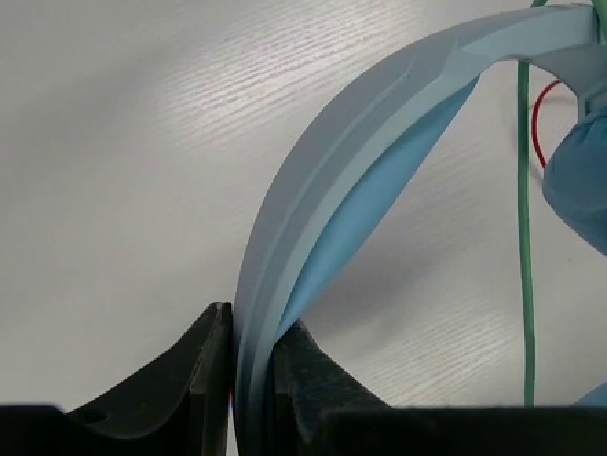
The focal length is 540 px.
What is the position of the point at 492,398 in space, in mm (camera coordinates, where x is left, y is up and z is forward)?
(-122, -111, 350)

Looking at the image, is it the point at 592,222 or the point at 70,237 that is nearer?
the point at 592,222

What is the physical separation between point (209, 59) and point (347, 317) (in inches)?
7.08

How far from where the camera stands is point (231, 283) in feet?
1.07

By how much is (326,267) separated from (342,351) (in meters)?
0.23

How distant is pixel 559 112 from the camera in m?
0.37

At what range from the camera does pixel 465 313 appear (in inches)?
13.79

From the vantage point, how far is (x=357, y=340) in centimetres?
33.7

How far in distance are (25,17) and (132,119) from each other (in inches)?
3.40

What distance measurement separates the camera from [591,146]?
165mm

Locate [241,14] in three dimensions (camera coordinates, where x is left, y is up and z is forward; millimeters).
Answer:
(39, 131, 337)

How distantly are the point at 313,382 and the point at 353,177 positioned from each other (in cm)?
4.5

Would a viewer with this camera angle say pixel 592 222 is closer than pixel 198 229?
Yes

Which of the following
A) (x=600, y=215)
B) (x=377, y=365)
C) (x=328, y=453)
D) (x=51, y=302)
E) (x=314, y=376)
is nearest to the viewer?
(x=328, y=453)

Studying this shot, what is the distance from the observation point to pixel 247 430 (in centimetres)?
11.5

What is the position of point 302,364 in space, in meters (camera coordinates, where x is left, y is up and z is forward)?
(0.000, -0.025, 0.098)

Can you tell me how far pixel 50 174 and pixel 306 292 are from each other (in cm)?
24.9

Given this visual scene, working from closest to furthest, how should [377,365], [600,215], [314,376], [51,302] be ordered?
[314,376] → [600,215] → [51,302] → [377,365]

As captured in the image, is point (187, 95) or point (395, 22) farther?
point (395, 22)

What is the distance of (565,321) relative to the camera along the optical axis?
362mm

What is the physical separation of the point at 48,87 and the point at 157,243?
0.11m

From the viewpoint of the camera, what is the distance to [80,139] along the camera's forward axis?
1.035 feet

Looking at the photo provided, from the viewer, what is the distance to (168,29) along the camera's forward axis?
32.9 cm
